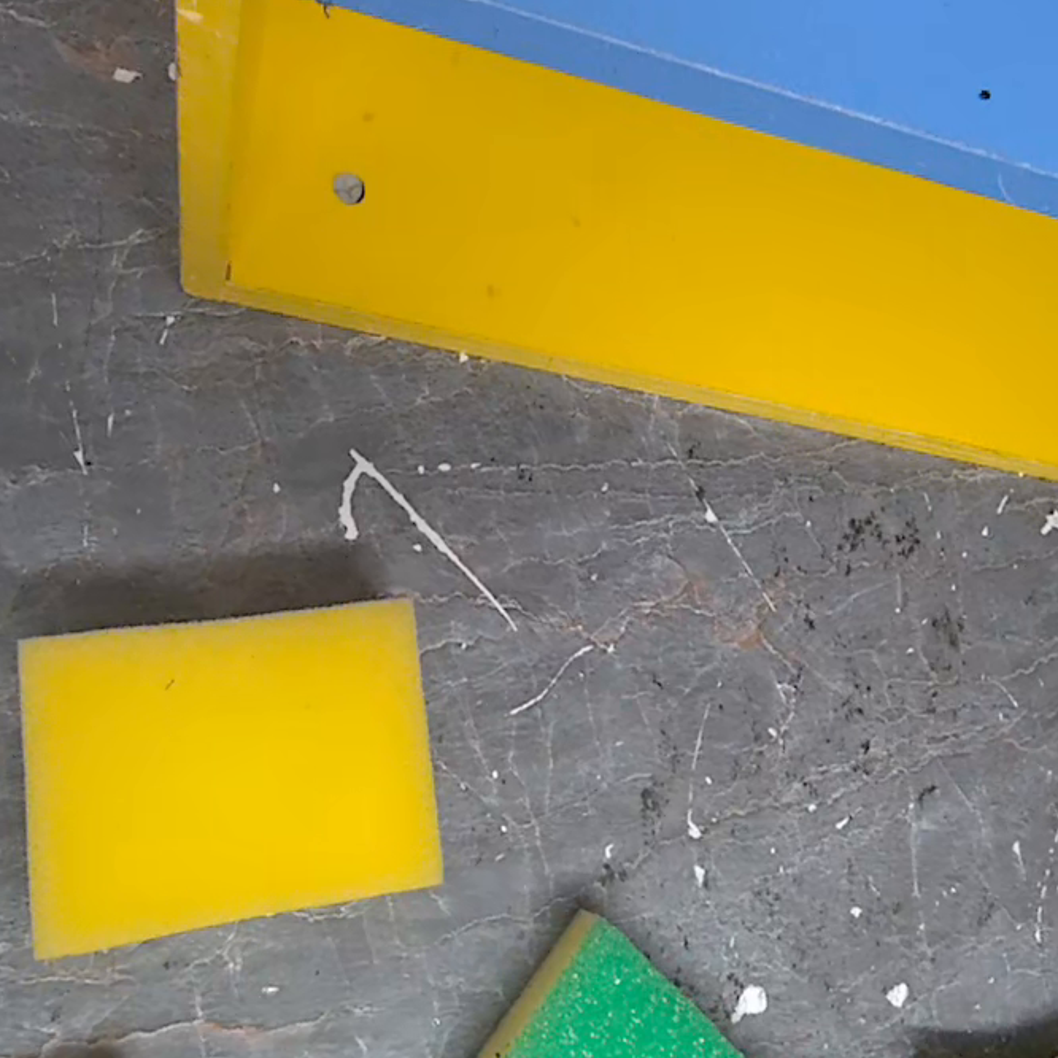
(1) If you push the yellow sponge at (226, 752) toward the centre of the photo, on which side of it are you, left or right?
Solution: left
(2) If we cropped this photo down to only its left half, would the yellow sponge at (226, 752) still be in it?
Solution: yes
